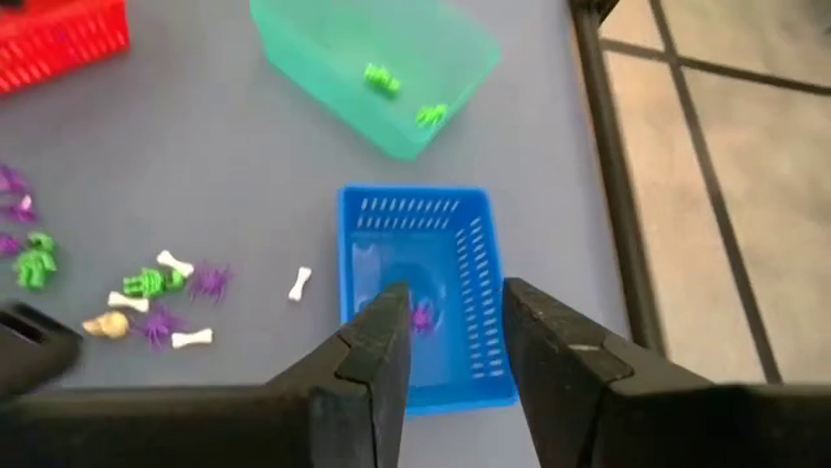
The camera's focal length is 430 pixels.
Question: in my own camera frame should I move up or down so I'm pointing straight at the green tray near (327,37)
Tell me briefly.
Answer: It's up.

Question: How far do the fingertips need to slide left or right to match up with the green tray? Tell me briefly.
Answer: 3.7 inches left, roughly.

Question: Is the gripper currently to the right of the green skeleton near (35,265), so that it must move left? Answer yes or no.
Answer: yes

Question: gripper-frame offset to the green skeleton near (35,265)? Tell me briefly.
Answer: Go 10.0 inches left, 2.3 inches down and 5.9 inches forward.

